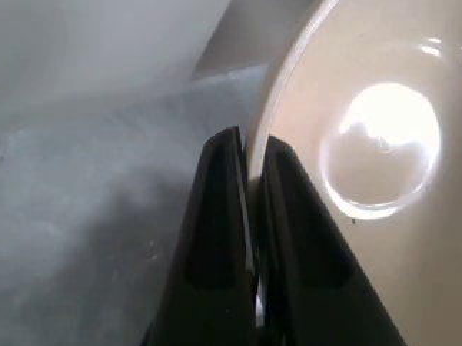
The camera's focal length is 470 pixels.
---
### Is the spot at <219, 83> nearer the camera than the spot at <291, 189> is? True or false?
false

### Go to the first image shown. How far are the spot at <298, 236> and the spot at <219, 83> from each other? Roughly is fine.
about 778 millimetres

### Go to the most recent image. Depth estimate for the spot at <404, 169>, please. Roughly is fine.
about 184 millimetres

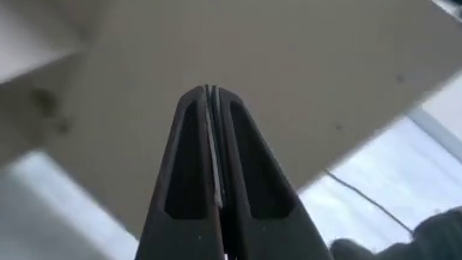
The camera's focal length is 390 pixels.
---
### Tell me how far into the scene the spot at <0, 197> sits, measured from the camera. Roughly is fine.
about 771 millimetres

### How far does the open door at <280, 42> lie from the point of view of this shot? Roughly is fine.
about 511 millimetres

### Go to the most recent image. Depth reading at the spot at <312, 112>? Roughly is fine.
about 537 millimetres

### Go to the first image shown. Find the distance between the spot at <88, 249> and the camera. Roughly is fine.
about 750 millimetres

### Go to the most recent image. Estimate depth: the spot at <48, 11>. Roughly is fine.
about 581 millimetres

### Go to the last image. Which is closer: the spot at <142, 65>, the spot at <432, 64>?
the spot at <432, 64>

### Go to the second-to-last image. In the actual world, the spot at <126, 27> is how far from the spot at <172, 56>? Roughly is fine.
about 130 millimetres

